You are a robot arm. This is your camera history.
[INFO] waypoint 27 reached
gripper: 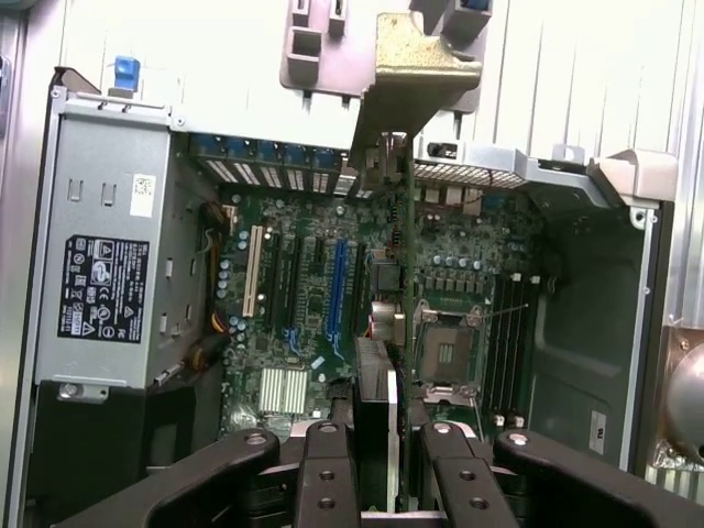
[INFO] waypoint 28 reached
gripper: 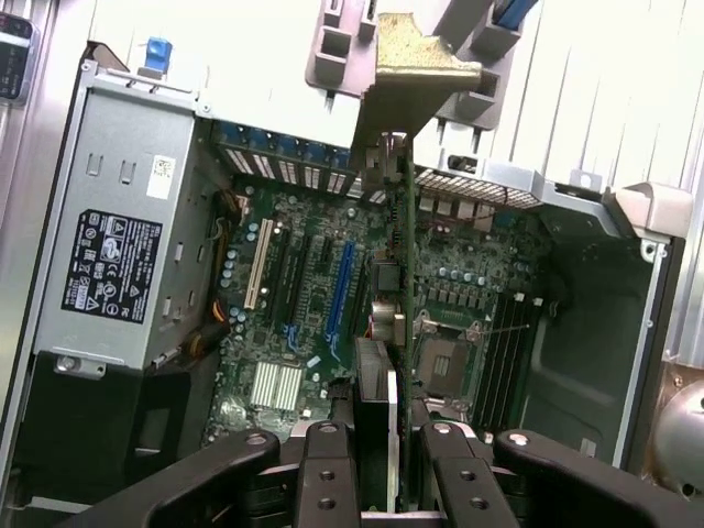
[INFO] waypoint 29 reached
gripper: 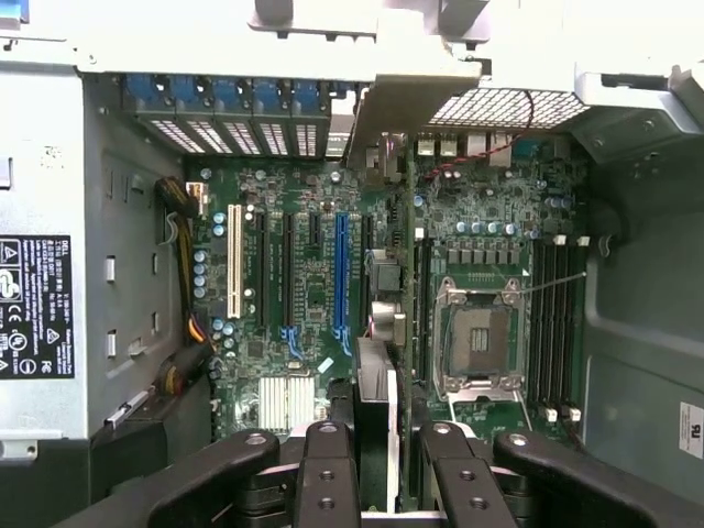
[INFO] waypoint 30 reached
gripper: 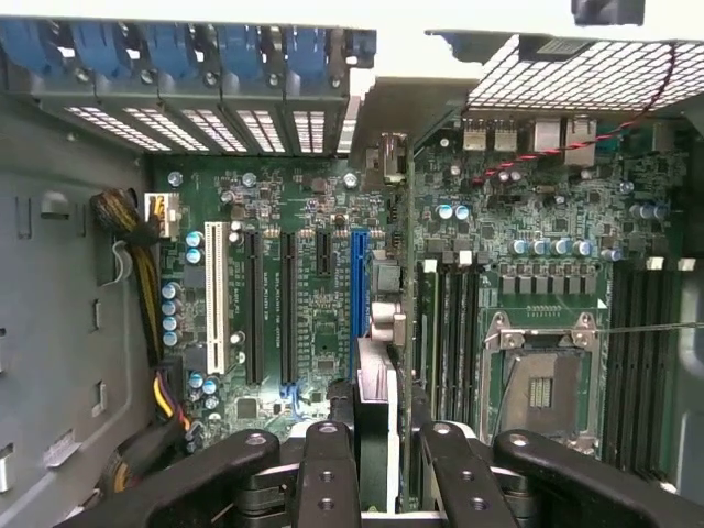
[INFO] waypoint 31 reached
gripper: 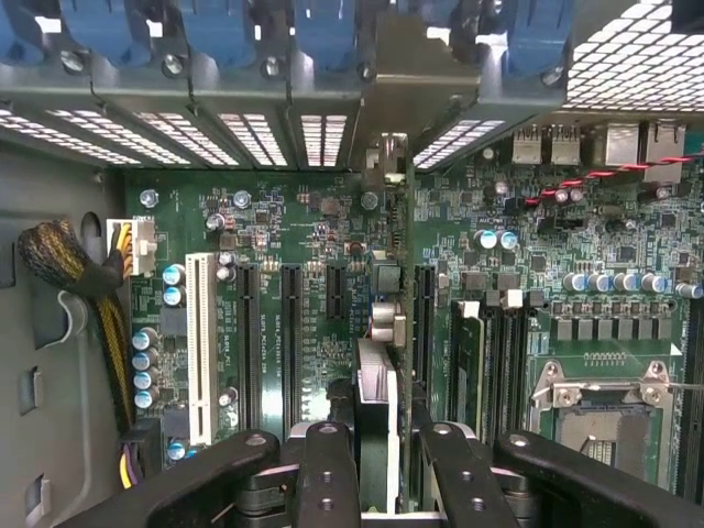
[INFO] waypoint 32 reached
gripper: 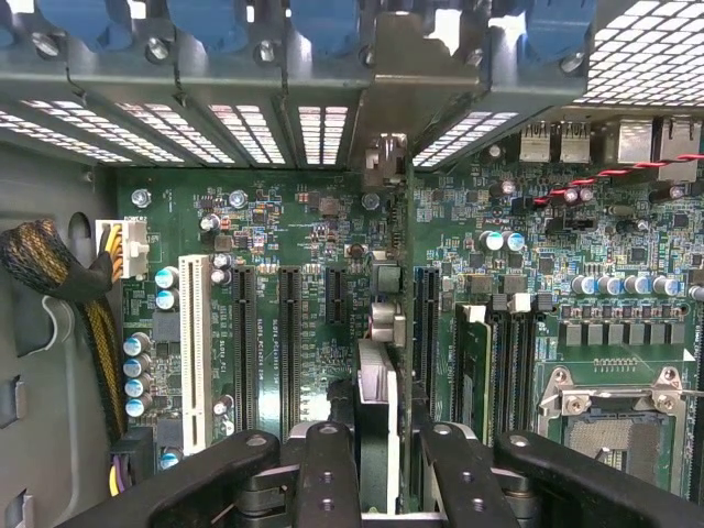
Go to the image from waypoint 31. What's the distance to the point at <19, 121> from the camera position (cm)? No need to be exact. The camera depth at the point at <19, 121> is 11 cm.
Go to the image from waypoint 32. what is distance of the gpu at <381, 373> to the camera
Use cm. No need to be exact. From where the picture was taken, the gpu at <381, 373> is about 13 cm away.
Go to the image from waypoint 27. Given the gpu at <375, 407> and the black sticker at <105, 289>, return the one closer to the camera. In the comparison between the gpu at <375, 407> and the black sticker at <105, 289>, the closer to the camera is the gpu.
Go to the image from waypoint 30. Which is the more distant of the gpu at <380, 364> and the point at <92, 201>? As for the gpu at <380, 364> and the point at <92, 201>, the farther away is the point at <92, 201>.
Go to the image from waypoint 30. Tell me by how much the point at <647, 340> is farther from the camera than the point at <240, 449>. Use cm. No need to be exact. Along the optical axis, the point at <647, 340> is offset behind the point at <240, 449> by 18 cm.
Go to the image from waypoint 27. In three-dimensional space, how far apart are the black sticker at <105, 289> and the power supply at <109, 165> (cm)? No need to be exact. Straight-line distance, the black sticker at <105, 289> to the power supply at <109, 165>: 8 cm.
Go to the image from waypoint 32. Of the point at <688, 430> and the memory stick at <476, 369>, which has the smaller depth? Checking the point at <688, 430> against the memory stick at <476, 369>, the one with less depth is the memory stick at <476, 369>.
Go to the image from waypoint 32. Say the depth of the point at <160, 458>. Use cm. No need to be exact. The estimated depth of the point at <160, 458> from the camera is 19 cm.
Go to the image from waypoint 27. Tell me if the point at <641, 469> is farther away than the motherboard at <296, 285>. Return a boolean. False
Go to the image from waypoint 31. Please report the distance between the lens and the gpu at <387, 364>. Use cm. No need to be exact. Looking through the camera, the gpu at <387, 364> is about 13 cm away.
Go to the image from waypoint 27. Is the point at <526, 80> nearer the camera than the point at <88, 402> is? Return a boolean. False
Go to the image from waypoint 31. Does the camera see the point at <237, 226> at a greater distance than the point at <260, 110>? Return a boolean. True
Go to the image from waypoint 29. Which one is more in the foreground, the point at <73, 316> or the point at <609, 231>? Between the point at <73, 316> and the point at <609, 231>, the one that comes first in depth is the point at <73, 316>.
